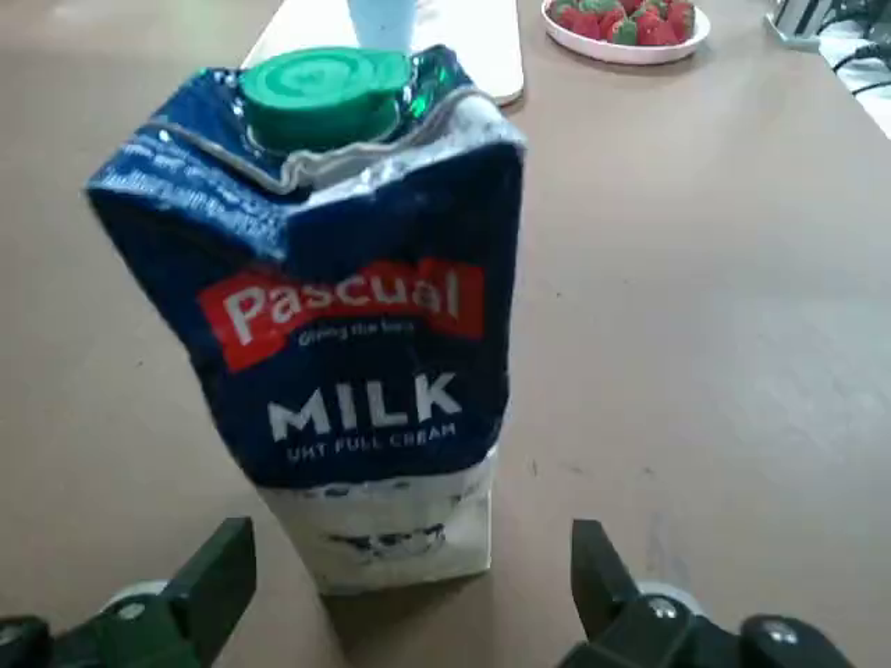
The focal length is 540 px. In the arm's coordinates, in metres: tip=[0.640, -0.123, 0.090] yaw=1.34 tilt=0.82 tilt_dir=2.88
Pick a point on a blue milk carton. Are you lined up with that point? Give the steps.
Blue milk carton: pixel (347, 320)
Going straight down, the gripper lands at: (417, 525)
Gap right in the picture ≈ -0.014 m
Gap up in the picture ≈ 0.014 m
Picture right, in the arm's axes = (cos(yaw), sin(yaw)) = (cos(1.34), sin(1.34)) = (0.229, 0.973)
Picture up, in the arm's axes = (-sin(yaw), cos(yaw)) = (-0.973, 0.229)
Move = gap right × picture right + gap up × picture up = -0.014 × (0.229, 0.973) + 0.014 × (-0.973, 0.229) = (-0.017, -0.010) m
New position = tip + move = (0.640, -0.123) + (-0.017, -0.010) = (0.623, -0.133) m
Distance to move = √((-0.017)² + (-0.010)²) = 0.01972 m
Lined up (within 0.02 m)? 0.01972 < 0.02, so yes
